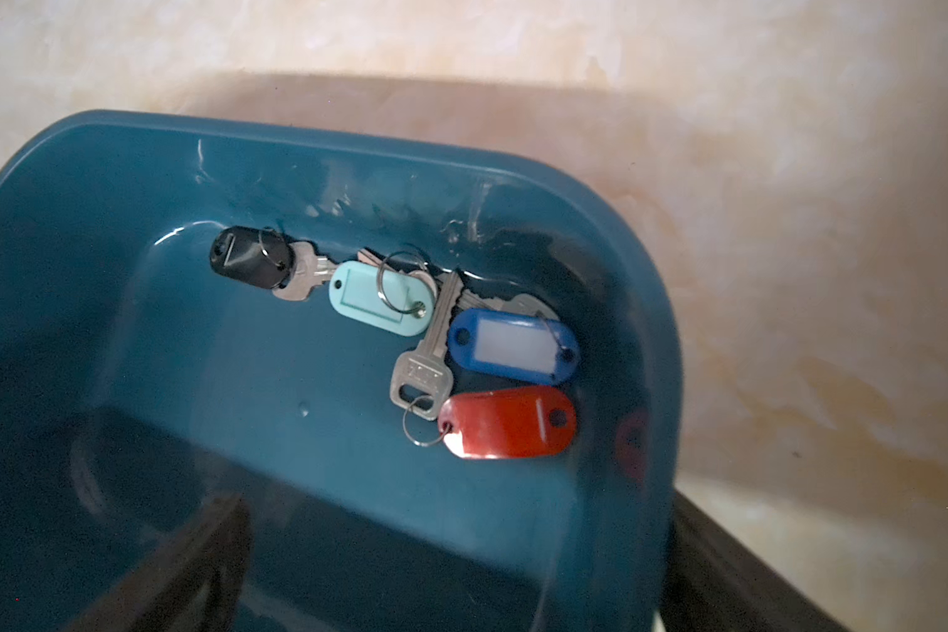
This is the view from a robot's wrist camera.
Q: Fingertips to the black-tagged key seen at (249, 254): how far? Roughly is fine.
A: ~15cm
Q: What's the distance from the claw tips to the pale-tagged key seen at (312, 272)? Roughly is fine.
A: ~13cm
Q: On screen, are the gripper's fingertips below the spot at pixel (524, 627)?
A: No
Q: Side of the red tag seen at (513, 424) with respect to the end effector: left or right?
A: Right
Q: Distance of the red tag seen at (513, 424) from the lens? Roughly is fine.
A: ~15cm
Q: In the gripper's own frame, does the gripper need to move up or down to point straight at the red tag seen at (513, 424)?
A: Down
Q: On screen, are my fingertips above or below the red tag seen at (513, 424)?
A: Below
